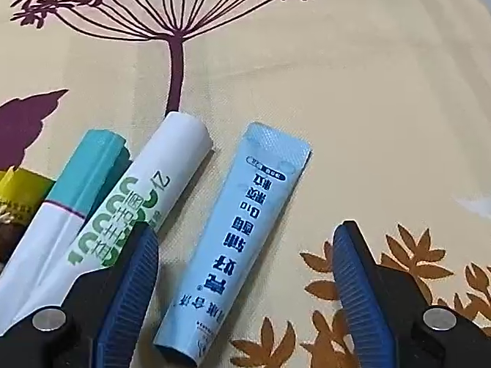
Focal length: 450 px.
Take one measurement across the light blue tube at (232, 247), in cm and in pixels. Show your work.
True span ≈ 1.6 cm
Edge pixels: (202, 233), (255, 259)
Span in pixels = √((255 - 202)² + (259 - 233)²) = 59 px
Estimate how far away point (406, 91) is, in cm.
18.3
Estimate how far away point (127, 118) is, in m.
0.166
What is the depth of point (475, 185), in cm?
15.4
